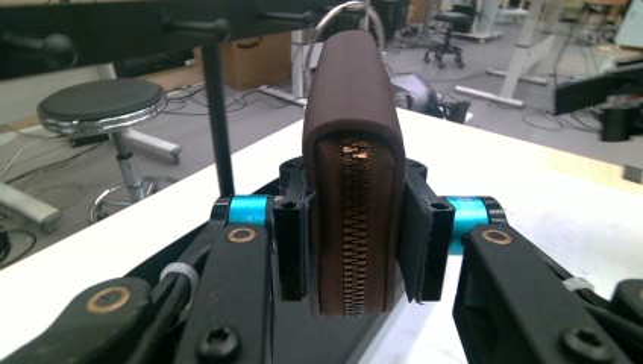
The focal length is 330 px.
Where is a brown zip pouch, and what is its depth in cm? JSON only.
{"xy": [354, 146], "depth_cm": 8.3}
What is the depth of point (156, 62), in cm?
232.5
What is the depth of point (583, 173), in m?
0.413
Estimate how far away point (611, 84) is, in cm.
25.7
